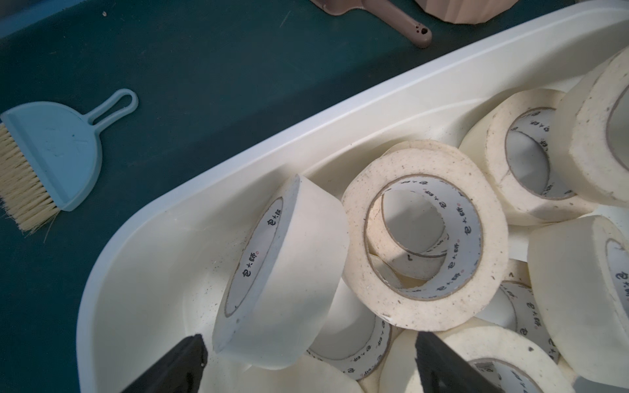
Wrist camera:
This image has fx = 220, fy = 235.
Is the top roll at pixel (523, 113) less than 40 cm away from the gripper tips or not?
yes
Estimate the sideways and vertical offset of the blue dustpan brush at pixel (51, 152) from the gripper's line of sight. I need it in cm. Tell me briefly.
Roughly 26 cm to the left and 3 cm up.
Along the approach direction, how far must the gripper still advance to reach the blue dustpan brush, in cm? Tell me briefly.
16 cm.
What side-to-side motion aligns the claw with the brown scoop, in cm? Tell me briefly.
11 cm to the right, more or less.
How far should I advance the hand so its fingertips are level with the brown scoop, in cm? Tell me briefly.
24 cm from the fingertips.
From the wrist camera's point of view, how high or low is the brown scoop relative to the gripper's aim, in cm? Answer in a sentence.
It's 14 cm up.
